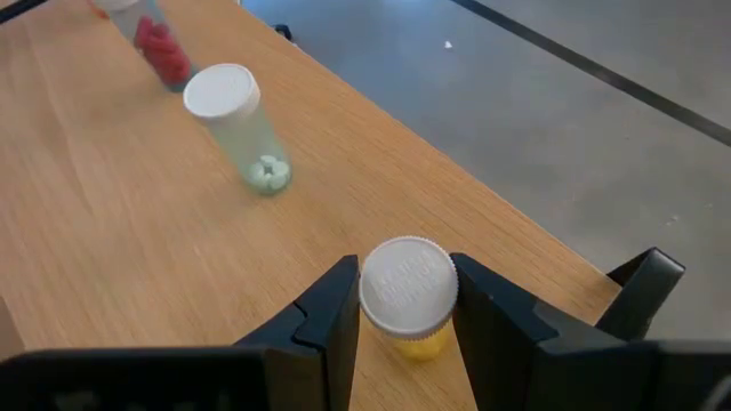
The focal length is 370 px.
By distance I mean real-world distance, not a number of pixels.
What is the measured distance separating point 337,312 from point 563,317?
4.2 centimetres

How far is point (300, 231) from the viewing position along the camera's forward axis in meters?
0.17

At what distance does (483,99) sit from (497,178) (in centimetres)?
36.0

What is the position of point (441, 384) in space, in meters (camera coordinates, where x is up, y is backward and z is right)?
(-0.068, -0.140, 0.026)

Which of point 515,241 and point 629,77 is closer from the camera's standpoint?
point 515,241

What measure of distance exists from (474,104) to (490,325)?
1488mm

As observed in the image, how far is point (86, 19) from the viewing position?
255 millimetres

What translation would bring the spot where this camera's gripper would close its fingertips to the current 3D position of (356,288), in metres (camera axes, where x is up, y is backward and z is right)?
(-0.002, 0.018, -0.015)

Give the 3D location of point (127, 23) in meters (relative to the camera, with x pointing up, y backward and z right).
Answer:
(0.089, -0.179, -0.121)

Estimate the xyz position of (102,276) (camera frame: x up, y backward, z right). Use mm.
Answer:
(-33, -168, -125)

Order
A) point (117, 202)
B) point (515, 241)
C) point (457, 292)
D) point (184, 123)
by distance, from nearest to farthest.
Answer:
point (457, 292) → point (515, 241) → point (117, 202) → point (184, 123)

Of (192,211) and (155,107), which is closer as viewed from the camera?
(192,211)

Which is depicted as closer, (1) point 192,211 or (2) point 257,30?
(1) point 192,211

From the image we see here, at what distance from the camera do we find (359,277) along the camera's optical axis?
9.3 centimetres

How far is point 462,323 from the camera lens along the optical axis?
0.09 metres

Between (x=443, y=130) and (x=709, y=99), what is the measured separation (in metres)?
1.00

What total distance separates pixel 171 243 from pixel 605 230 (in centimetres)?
131.9

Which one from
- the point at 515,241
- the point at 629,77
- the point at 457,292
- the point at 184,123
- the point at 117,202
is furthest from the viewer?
the point at 629,77

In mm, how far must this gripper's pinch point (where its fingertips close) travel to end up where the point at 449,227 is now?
65

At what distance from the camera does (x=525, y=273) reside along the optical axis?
0.16m

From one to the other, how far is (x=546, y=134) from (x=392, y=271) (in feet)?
4.75

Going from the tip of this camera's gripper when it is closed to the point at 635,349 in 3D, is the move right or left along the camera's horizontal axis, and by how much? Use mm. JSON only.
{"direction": "right", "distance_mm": 18}

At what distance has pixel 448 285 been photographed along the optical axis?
9.6 cm

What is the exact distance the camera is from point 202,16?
248 millimetres

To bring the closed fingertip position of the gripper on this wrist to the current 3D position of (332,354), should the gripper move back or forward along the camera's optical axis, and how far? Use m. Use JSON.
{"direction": "back", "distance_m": 0.043}

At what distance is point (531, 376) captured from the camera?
6.0cm

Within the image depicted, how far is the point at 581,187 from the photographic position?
4.133 ft
